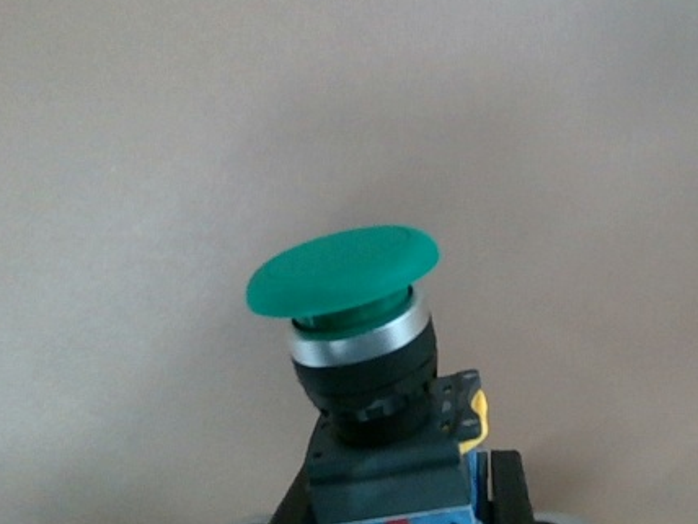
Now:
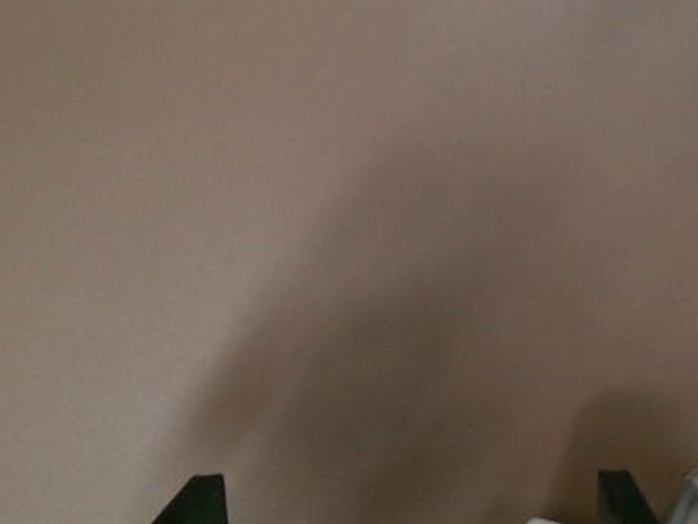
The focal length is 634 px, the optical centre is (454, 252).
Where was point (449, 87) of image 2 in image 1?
[408, 116]
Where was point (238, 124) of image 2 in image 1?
[151, 114]
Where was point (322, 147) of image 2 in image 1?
[249, 158]
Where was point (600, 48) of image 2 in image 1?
[584, 104]
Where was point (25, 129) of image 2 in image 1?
out of view
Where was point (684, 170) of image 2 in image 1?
[647, 250]
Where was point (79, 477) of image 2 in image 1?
out of view
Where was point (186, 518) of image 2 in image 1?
on the gripper
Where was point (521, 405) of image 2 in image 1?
hidden
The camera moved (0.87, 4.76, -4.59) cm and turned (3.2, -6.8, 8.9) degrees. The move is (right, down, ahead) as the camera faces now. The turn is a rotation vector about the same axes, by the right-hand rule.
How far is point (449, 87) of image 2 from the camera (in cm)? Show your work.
Same point in image 1: (408, 116)
Lens distortion: small
Corrected for the turn = (408, 116) rotated by (-3.2, 6.8, -8.9) degrees = (466, 156)
Disparity in y = 156 - 87 = 69 px
Pixels from centre = 156 - 252 = -96 px
Depth = (focal length * move down - pixels from centre * move ahead) / disparity = (634 * 4.76 - (-96) * (-4.59)) / 69 = (3017.84 - 440.64) / 69 = 2577.2 / 69 = 37.4 cm
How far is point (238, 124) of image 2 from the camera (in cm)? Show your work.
Same point in image 1: (151, 114)
Lens distortion: small
Corrected for the turn = (151, 114) rotated by (-3.2, 6.8, -8.9) degrees = (227, 196)
Disparity in y = 196 - 124 = 72 px
Pixels from centre = 196 - 252 = -56 px
Depth = (focal length * move down - pixels from centre * move ahead) / disparity = (634 * 4.76 - (-56) * (-4.59)) / 72 = (3017.84 - 257.04) / 72 = 2760.8 / 72 = 38.3 cm
